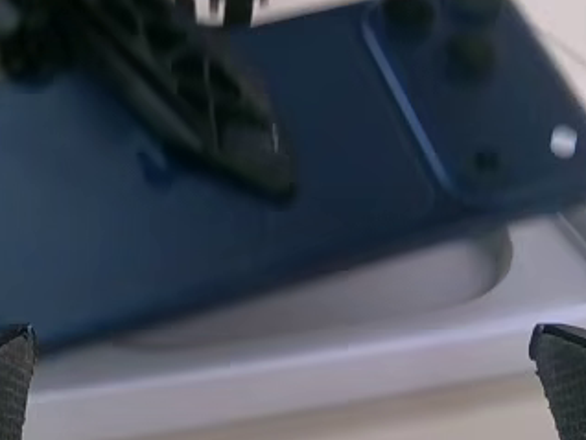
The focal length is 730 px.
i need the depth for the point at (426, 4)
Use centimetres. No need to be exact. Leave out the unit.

21

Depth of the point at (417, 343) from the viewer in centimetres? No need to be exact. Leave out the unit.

18

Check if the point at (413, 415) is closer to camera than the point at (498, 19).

yep

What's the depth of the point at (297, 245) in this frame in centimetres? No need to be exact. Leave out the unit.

16

